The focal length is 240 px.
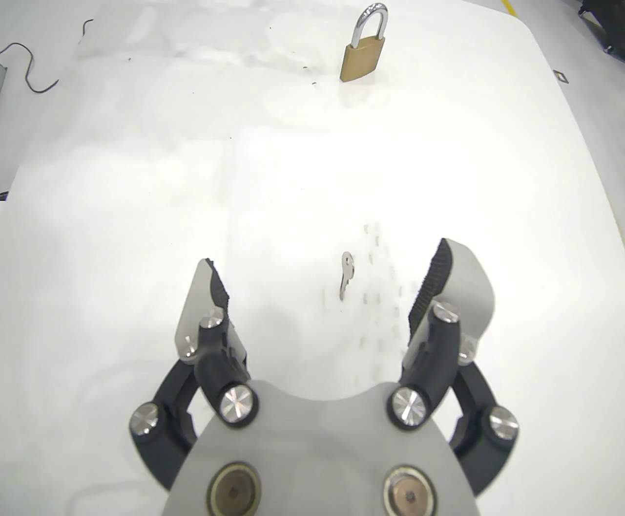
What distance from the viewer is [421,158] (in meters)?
0.212

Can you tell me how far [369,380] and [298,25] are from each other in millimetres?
364

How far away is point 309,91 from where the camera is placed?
0.225m

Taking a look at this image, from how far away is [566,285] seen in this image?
192 millimetres

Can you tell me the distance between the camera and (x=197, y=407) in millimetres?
130

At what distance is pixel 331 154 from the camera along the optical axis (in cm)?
20.2

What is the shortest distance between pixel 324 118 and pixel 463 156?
0.137m

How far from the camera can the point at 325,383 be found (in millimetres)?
146

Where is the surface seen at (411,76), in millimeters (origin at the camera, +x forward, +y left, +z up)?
(249, -103, 187)

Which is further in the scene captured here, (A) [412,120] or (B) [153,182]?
(A) [412,120]

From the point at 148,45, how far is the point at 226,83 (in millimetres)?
108

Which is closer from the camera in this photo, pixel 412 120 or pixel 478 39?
pixel 412 120

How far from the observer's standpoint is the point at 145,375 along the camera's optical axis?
138mm

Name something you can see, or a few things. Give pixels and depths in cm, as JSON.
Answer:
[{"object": "key", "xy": [344, 274], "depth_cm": 16.8}, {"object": "lock", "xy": [364, 52], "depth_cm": 21.5}]

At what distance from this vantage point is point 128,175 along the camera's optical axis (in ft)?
0.581

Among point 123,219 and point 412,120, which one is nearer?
point 123,219

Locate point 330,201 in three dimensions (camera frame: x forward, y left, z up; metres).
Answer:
(0.186, -0.011, 0.036)

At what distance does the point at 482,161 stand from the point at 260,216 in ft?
0.710
